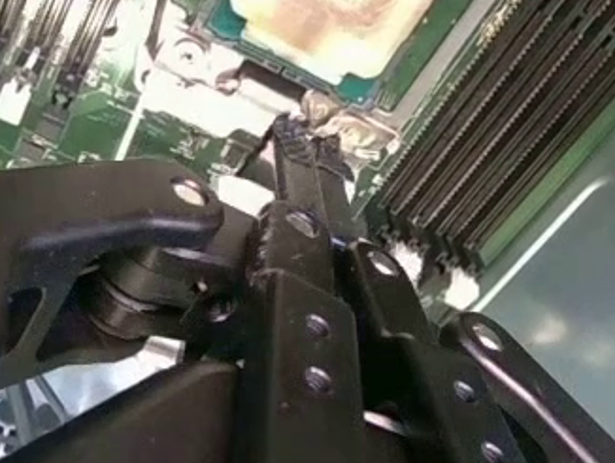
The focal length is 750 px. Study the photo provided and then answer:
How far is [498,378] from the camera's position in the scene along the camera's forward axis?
0.373ft

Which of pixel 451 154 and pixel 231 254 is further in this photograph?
pixel 451 154

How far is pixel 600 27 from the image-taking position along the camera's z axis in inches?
7.57

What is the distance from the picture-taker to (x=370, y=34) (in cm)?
18.2

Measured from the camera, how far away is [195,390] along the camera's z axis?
8.1cm

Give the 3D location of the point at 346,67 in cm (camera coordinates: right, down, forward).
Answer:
(0.9, -4.1, 18.6)

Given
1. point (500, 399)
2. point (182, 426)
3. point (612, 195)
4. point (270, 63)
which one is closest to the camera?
point (182, 426)

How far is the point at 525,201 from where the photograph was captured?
222 mm

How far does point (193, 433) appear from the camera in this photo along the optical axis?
7.5 cm

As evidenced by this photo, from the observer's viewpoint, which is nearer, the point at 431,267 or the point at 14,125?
the point at 14,125

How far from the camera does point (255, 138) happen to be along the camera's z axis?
206 mm

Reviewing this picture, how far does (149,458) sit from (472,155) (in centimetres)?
15.8

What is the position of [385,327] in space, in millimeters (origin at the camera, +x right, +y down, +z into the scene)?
(11, 14, 109)

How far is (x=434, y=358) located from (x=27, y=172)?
5.9 cm

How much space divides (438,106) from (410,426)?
12.6cm

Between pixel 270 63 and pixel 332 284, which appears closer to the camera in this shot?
pixel 332 284

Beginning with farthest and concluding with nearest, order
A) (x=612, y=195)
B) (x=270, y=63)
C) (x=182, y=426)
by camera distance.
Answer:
(x=612, y=195) > (x=270, y=63) > (x=182, y=426)

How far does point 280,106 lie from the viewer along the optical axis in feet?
0.631

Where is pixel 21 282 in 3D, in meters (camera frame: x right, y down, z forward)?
(-0.033, 0.006, 0.084)

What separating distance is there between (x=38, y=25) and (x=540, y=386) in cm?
13.9

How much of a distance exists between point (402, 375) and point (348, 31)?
106 mm

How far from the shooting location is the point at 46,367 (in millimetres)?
99
